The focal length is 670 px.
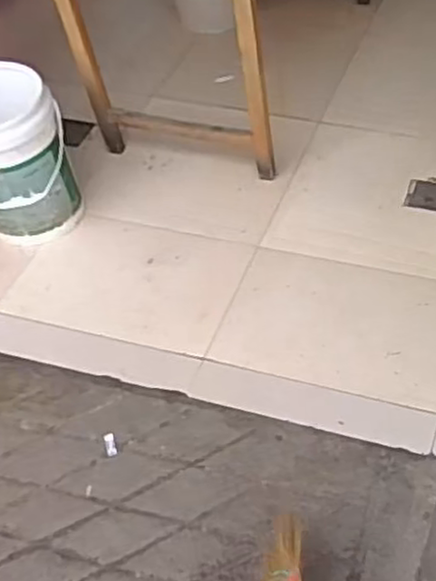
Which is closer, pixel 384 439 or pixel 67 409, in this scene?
pixel 384 439

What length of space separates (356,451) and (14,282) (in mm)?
1085

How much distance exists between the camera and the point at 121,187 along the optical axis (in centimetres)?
222.1

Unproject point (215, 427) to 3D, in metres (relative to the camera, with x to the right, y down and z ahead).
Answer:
(-0.005, 0.325, 1.592)

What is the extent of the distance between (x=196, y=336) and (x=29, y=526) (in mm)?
588

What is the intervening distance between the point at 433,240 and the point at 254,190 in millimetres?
572

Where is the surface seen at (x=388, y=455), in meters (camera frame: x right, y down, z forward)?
(0.377, 0.366, 1.430)

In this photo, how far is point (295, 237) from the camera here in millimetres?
1964

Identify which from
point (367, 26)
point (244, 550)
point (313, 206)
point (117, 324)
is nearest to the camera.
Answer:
point (244, 550)

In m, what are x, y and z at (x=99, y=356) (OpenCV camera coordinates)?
(-0.287, 0.173, 1.757)

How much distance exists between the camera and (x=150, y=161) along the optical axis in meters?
2.283

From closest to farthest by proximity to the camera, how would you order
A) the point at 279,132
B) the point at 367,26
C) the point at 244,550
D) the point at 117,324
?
1. the point at 244,550
2. the point at 117,324
3. the point at 279,132
4. the point at 367,26

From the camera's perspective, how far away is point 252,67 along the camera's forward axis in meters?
1.922

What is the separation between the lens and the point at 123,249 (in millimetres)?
2021

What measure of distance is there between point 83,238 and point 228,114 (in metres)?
0.800

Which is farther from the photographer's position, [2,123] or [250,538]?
[2,123]

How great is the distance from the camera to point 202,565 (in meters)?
1.427

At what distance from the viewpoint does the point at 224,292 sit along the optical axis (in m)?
1.850

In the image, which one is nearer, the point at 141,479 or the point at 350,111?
the point at 141,479

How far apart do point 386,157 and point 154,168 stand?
2.406 ft

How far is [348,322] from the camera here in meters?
1.729

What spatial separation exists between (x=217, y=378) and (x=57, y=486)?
17.30 inches

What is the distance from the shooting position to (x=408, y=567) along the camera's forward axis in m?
1.321
